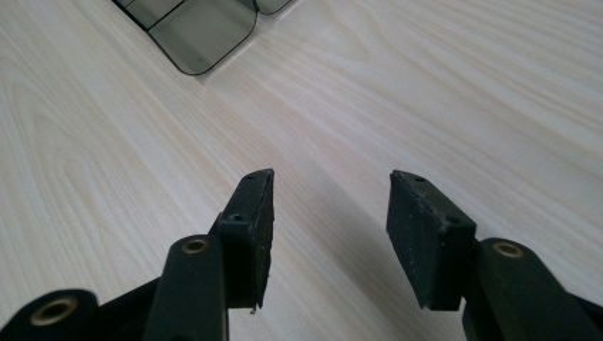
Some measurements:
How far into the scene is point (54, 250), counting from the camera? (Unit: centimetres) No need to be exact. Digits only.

17

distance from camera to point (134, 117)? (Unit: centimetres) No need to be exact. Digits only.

19

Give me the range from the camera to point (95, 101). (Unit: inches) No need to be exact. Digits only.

8

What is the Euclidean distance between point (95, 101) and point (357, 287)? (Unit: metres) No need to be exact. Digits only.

0.20

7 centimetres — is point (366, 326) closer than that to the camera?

no

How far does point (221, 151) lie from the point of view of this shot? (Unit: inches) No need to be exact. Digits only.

7

